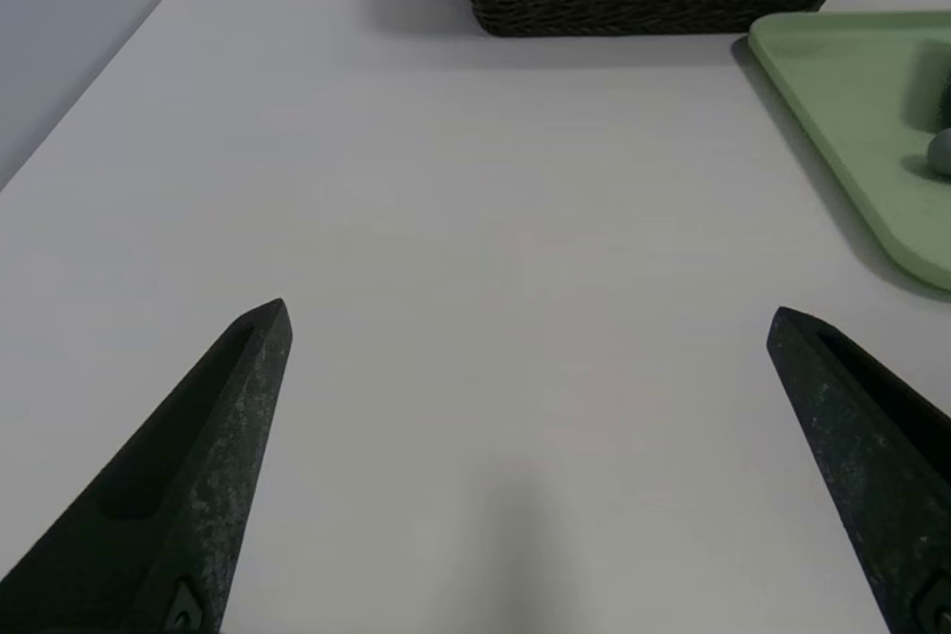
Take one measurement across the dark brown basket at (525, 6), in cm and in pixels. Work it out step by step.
Actual size ≈ 23.2 cm
Edges: (472, 7), (819, 7)
Size in pixels = 819 - 472 = 347 px
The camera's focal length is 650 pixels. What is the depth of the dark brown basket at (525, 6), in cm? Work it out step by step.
Distance from the camera = focal length × actual size / size in pixels = 650 × 23.2 / 347 = 43.5 cm
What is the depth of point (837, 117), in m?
0.355
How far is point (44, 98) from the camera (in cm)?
37.8
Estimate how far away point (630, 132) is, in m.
0.354
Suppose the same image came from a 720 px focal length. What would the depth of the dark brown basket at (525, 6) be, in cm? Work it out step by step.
Distance from the camera = focal length × actual size / size in pixels = 720 × 23.2 / 347 = 48.1 cm
